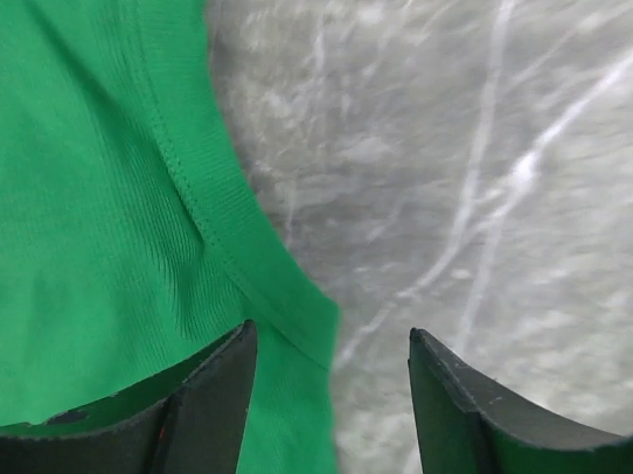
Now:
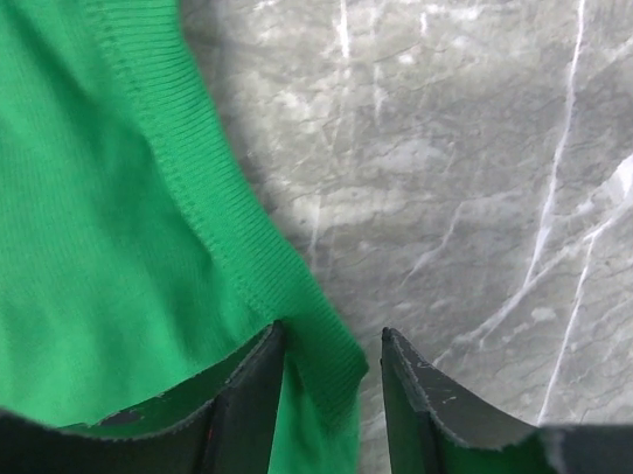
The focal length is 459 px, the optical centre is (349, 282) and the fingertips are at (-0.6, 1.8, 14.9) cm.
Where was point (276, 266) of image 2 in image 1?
[260, 247]
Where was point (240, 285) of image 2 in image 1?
[230, 265]
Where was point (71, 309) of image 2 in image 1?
[92, 286]
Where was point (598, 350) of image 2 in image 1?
[499, 300]
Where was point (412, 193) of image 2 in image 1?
[369, 179]
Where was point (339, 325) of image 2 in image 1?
[314, 290]
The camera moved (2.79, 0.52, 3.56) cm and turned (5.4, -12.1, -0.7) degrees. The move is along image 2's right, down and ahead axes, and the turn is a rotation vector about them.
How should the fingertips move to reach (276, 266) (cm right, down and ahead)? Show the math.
Same point in image 1: (260, 247)
Lens distortion: small
With the camera's turn undone = (260, 247) rotated by (-5.4, 12.1, 0.7) degrees = (358, 290)
Shift in x = 358 - 276 = 82 px
Pixels from centre = 358 - 349 = 9 px
Depth = (focal length * move right - pixels from centre * move ahead) / shift = (459 * 2.79 - 9 * 3.56) / 82 = (1280.61 - 32.04) / 82 = 1248.57 / 82 = 15.2 cm
Right of the camera = (x - centre x) * depth / focal length = (276 - 349) * 15.2 / 459 = -2.4 cm
Down from the camera = (y - centre y) * depth / focal length = (266 - 282) * 15.2 / 459 = -0.5 cm
From the fingertips = (right, down, depth) - fingertips = (-2.4, -0.5, 15.2) - (-0.6, 1.8, 14.9) = (-1.8, -2.3, 0.3) cm
Would the fingertips close on that exact spot? no
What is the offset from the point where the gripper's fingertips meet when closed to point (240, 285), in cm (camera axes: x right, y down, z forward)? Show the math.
Same point in image 1: (230, 265)
Lens distortion: small
With the camera's turn undone = (230, 265) rotated by (-5.4, 12.1, 0.7) degrees = (329, 307)
Shift in x = 329 - 240 = 89 px
Pixels from centre = 329 - 349 = -20 px
Depth = (focal length * move right - pixels from centre * move ahead) / shift = (459 * 2.79 - (-20) * 3.56) / 89 = (1280.61 - (-71.2)) / 89 = 1351.81 / 89 = 15.2 cm
Right of the camera = (x - centre x) * depth / focal length = (240 - 349) * 15.2 / 459 = -3.6 cm
Down from the camera = (y - centre y) * depth / focal length = (285 - 282) * 15.2 / 459 = 0.1 cm
From the fingertips = (right, down, depth) - fingertips = (-3.6, 0.1, 15.2) - (-0.6, 1.8, 14.9) = (-3.0, -1.7, 0.3) cm
Would the fingertips close on that exact spot? maybe
